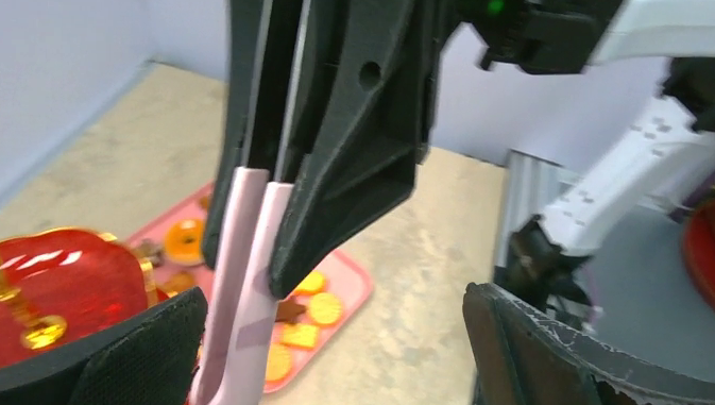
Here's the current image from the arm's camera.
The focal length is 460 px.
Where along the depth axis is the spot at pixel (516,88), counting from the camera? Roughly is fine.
The spot at pixel (516,88) sits about 76 centimetres away.

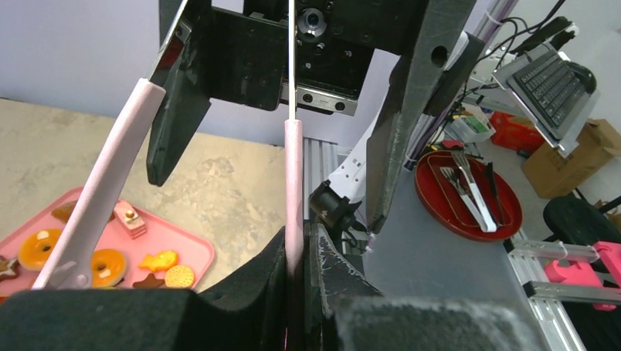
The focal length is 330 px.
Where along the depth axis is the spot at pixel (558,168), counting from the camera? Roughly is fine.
The spot at pixel (558,168) sits about 227 centimetres away.

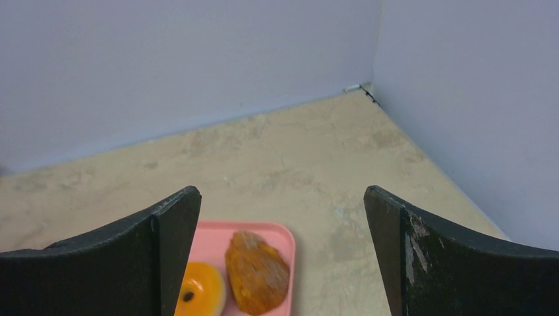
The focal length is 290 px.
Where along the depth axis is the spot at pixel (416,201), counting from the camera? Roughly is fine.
The spot at pixel (416,201) sits about 36 centimetres away.

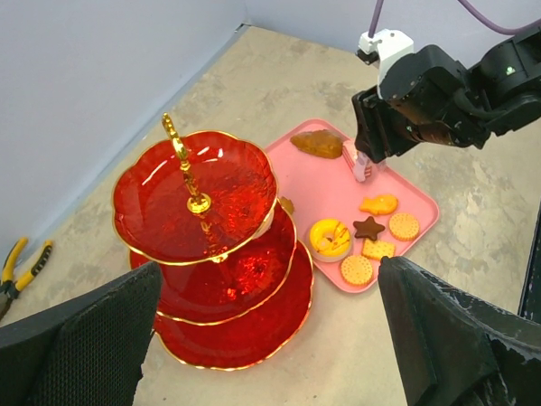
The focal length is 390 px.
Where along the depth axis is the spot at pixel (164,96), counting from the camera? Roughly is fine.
The spot at pixel (164,96) sits about 82 centimetres away.

